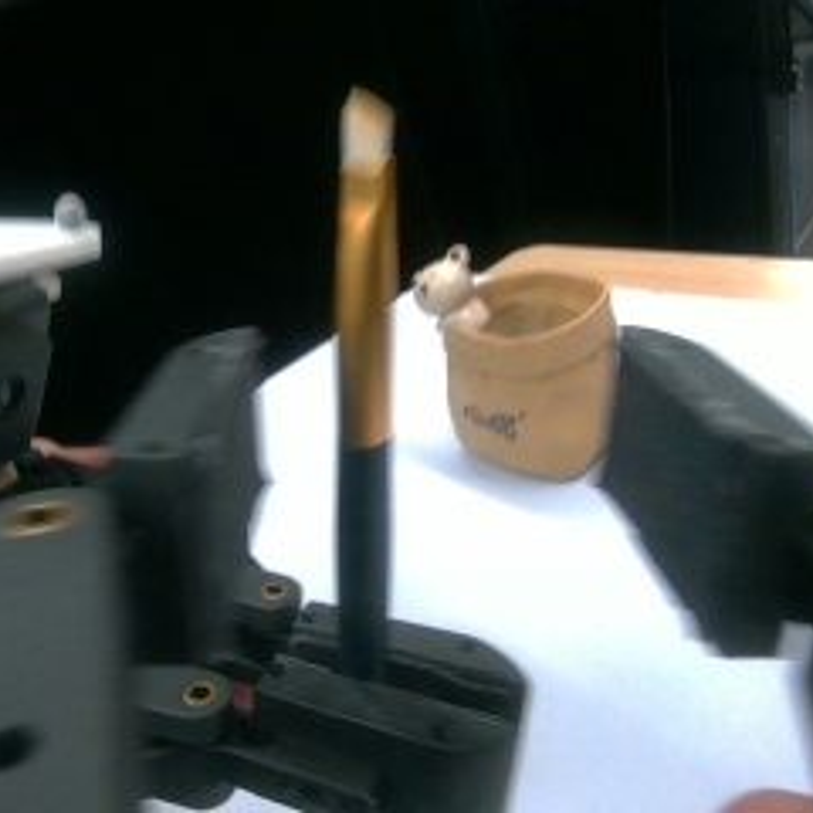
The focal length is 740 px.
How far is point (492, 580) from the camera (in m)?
0.297
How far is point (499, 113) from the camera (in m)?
1.355
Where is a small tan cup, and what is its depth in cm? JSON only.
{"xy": [530, 364], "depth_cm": 30.6}
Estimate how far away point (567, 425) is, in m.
0.321
